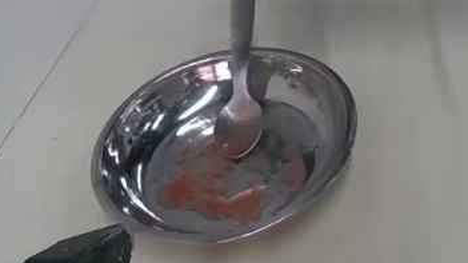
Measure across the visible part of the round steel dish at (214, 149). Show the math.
Actual span ≈ 13.9 cm
Edge pixels: (98, 196), (351, 95)
Apparent span = √((351 - 98)² + (196 - 95)²) = 272 px
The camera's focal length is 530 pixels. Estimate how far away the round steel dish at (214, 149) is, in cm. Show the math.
Distance = focal length × actual span / apparent span = 530 × 13.9 / 272 = 27.1 cm
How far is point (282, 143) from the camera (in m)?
0.289
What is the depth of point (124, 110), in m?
0.303
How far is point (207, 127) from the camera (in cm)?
30.9
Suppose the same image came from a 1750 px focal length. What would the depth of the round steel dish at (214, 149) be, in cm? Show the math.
Distance = focal length × actual span / apparent span = 1750 × 13.9 / 272 = 89.4 cm
